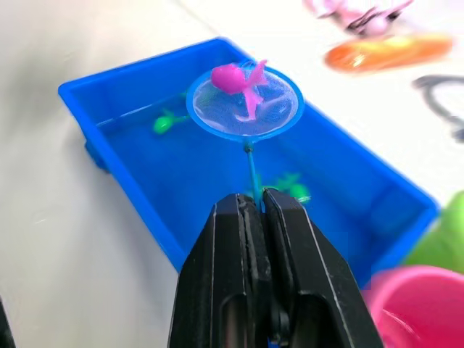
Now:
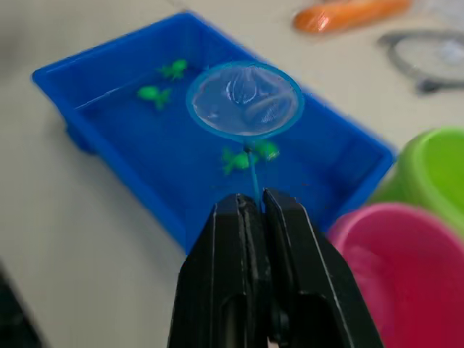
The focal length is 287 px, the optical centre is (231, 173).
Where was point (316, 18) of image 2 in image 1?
[351, 55]
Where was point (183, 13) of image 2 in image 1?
[217, 39]
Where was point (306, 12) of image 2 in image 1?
[341, 48]
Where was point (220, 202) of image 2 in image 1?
on the gripper
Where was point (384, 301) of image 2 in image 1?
out of view
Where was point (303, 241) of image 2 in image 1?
on the gripper
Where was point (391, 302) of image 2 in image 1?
out of view
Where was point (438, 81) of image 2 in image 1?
out of view
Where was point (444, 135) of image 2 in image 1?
out of view
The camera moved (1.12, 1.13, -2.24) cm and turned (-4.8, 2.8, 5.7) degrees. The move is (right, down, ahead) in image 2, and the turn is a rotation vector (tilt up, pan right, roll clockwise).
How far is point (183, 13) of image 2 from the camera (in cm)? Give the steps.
Same point in image 1: (217, 39)
Lens distortion: small
With the camera's turn undone = (217, 39) rotated by (4.8, -2.8, -5.7) degrees = (187, 11)
Parallax in x = 187 - 183 = 4 px, too small to triangulate
Depth ≈ 33.7 cm
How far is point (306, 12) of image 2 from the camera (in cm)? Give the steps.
Same point in image 1: (341, 48)
Lens distortion: small
With the camera's turn undone = (341, 48) rotated by (4.8, -2.8, -5.7) degrees = (315, 11)
Parallax in x = 315 - 306 = 9 px, too small to triangulate
Depth ≈ 47.2 cm
